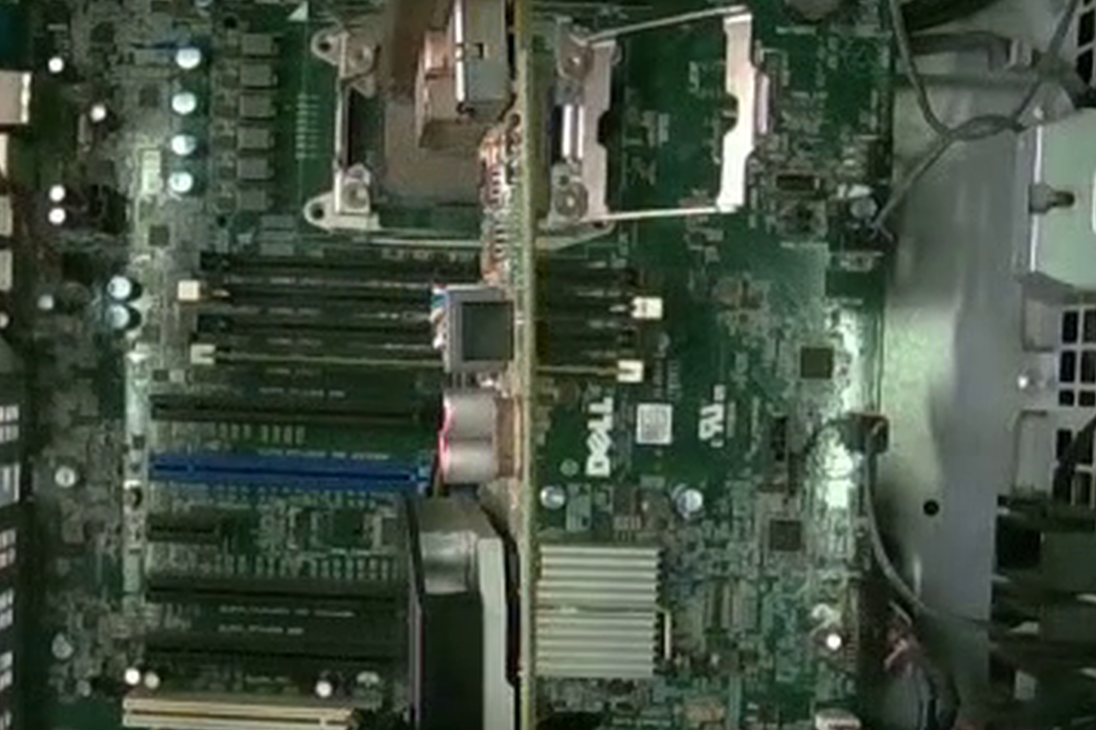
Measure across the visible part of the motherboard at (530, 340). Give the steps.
Actual size ≈ 29.6 cm
Edge pixels: (4, 340), (878, 340)
Size in the image = 878 − 4 = 874 px
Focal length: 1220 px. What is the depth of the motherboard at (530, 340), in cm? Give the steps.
Distance from the camera = focal length × actual size / size in the image = 1220 × 29.6 / 874 = 41.3 cm
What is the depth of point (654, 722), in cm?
41.2
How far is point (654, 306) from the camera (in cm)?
39.0
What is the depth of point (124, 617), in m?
0.417
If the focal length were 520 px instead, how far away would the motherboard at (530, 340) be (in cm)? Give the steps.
Distance from the camera = focal length × actual size / size in the image = 520 × 29.6 / 874 = 17.6 cm
